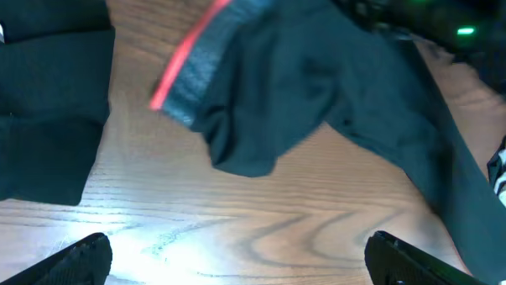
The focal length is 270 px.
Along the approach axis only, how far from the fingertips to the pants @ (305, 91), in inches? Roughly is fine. Around 12 in
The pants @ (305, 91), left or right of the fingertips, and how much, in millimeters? 90 mm to the right
